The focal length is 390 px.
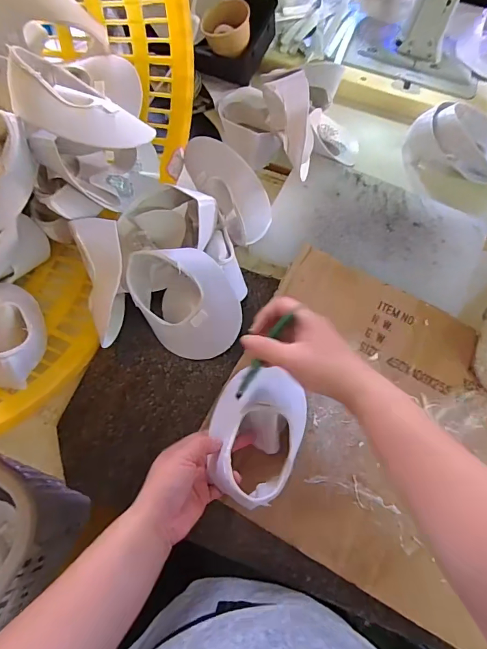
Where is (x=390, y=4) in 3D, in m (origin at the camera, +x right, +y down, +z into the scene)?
(0.303, -0.661, 0.807)

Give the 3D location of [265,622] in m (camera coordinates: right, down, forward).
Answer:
(0.017, 0.233, 0.305)

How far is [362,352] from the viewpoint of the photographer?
49.4 centimetres

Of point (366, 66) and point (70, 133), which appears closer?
point (70, 133)

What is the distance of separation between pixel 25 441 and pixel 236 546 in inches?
11.55

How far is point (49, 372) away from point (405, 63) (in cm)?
76.5

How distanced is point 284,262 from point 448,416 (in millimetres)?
291

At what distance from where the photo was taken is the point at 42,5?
0.474 meters

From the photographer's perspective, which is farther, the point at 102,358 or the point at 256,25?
the point at 256,25

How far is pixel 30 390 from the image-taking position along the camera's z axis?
1.486 ft

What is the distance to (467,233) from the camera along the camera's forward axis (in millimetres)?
555

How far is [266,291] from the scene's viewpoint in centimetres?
54.4

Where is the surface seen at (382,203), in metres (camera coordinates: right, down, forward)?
(0.204, -0.178, 0.576)

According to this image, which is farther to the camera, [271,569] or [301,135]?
[301,135]

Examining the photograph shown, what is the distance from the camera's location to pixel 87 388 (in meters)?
0.499

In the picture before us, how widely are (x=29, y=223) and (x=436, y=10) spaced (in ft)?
2.347

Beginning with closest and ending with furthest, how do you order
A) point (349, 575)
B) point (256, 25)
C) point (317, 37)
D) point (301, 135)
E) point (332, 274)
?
point (349, 575), point (301, 135), point (332, 274), point (256, 25), point (317, 37)

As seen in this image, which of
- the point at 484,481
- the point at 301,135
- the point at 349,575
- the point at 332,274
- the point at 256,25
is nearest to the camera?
the point at 484,481

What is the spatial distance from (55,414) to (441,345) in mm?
508

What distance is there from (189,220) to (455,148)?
16.28 inches

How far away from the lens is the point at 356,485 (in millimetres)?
448

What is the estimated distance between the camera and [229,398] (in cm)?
45.7

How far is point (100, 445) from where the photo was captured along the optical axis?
47.4 centimetres
